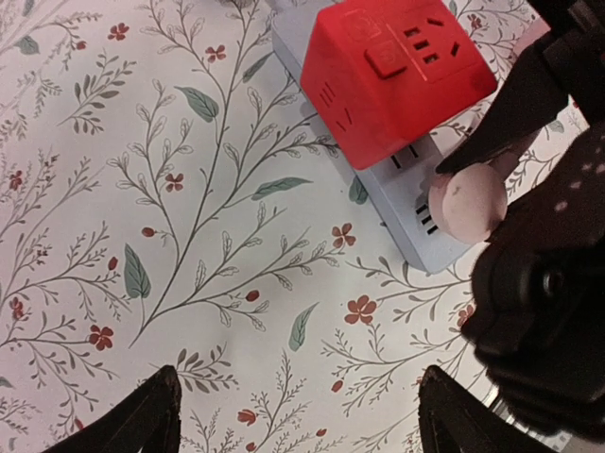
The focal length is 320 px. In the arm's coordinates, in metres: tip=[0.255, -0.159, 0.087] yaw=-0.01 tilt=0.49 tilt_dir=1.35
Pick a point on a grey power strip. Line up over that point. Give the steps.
Grey power strip: at (395, 183)
Going straight down, the gripper lands at: (284, 319)
Gap right in the picture ≈ 0.056 m
Gap up in the picture ≈ 0.076 m
Picture right, in the arm's axes = (cos(yaw), sin(yaw)) = (cos(-0.01), sin(-0.01)) = (1.000, -0.010)
Picture up, in the arm's axes = (-sin(yaw), cos(yaw)) = (0.010, 1.000)
Move = gap right × picture right + gap up × picture up = 0.056 × (1.000, -0.010) + 0.076 × (0.010, 1.000) = (0.057, 0.075) m
Target = tip + move = (0.255, -0.159) + (0.057, 0.075) = (0.312, -0.084) m
Distance to move = √(0.057² + 0.075²) = 0.094 m
Already lined up (within 0.02 m)? 0.094 ≥ 0.02, so no
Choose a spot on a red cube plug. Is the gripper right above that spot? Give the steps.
Red cube plug: at (393, 66)
Going straight down, the gripper lands at: (284, 319)
Gap right in the picture ≈ 0.032 m
Gap up in the picture ≈ 0.106 m
Picture right, in the arm's axes = (cos(yaw), sin(yaw)) = (cos(-0.01), sin(-0.01)) = (1.000, -0.010)
Picture up, in the arm's axes = (-sin(yaw), cos(yaw)) = (0.010, 1.000)
Move = gap right × picture right + gap up × picture up = 0.032 × (1.000, -0.010) + 0.106 × (0.010, 1.000) = (0.033, 0.106) m
Target = tip + move = (0.255, -0.159) + (0.033, 0.106) = (0.288, -0.053) m
Distance to move = √(0.033² + 0.106²) = 0.111 m
Lined up (within 0.02 m)? 0.111 ≥ 0.02, so no
